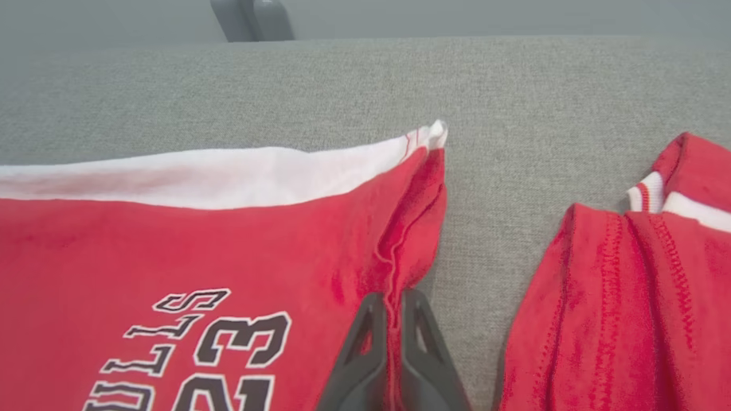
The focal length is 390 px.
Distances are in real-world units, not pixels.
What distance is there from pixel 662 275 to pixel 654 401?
41mm

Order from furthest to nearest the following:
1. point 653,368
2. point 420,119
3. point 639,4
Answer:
point 639,4 > point 420,119 > point 653,368

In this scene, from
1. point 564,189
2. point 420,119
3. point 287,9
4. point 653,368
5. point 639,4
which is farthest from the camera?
point 287,9

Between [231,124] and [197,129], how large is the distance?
20mm

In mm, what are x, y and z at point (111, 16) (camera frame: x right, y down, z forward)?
(-386, -285, 652)

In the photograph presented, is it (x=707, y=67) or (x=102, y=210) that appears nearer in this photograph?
(x=102, y=210)

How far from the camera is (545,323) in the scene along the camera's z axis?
0.419 feet

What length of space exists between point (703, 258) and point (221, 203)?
0.184m

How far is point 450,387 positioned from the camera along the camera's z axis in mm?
67

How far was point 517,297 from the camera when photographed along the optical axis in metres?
0.148

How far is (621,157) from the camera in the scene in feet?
0.610

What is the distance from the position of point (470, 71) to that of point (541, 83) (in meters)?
0.042

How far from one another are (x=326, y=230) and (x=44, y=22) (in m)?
0.788

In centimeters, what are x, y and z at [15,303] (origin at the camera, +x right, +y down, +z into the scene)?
(-13.6, 3.8, 15.1)

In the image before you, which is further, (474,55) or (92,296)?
(474,55)

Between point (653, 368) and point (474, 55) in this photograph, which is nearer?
point (653, 368)

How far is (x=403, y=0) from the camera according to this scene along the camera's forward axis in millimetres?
532

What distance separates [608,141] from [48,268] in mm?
258

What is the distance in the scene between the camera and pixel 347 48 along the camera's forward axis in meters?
0.277

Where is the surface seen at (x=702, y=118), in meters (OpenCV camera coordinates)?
(0.174, -0.046, 0.199)

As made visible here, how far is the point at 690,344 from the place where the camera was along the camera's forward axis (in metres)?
0.104

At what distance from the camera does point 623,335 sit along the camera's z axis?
114 mm

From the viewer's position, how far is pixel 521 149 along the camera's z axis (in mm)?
197
